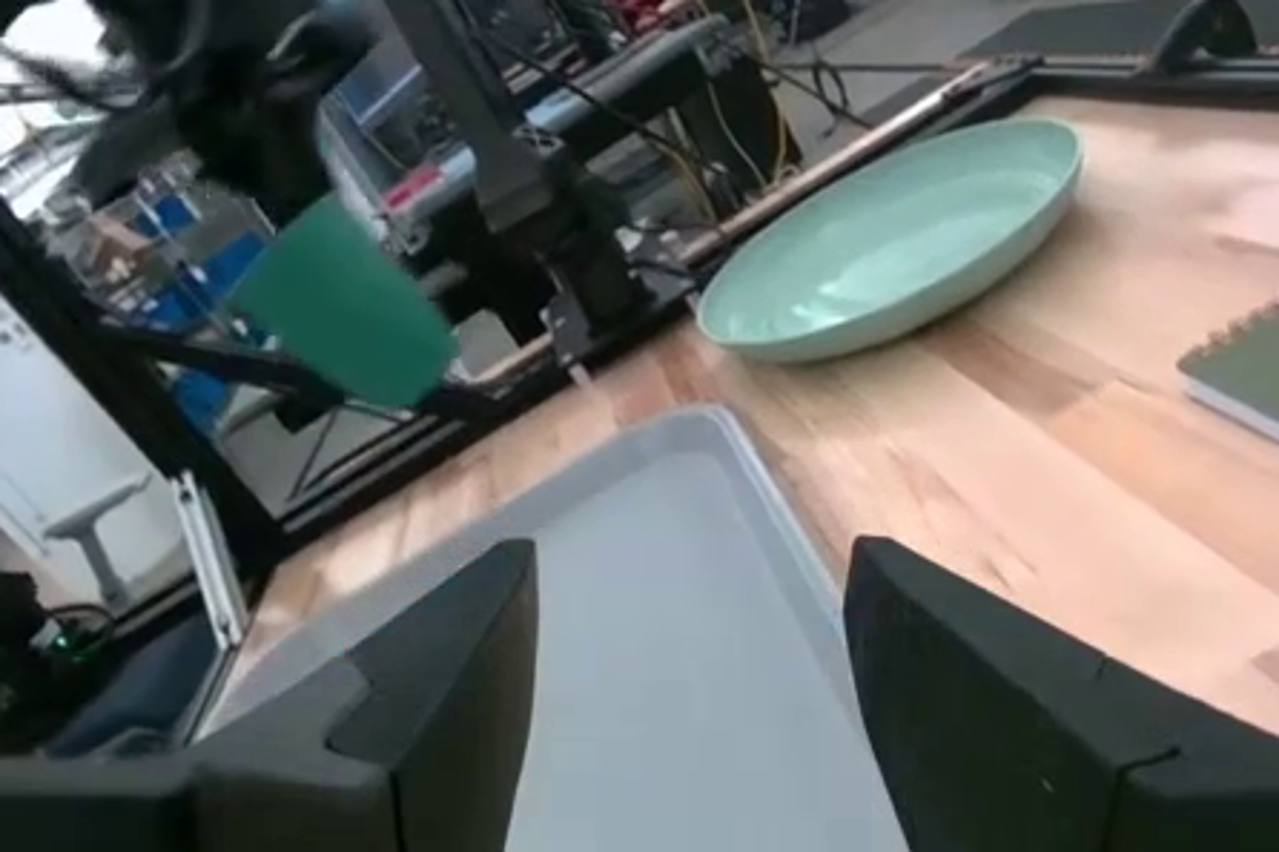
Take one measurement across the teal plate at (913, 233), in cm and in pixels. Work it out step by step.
Real span ≈ 24.5 cm
Edge pixels: (714, 340), (1079, 148)
Apparent span = √((1079 − 714)² + (340 − 148)²) = 412 px
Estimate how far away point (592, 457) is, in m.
0.578
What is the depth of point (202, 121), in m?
0.454
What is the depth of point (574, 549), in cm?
53.1
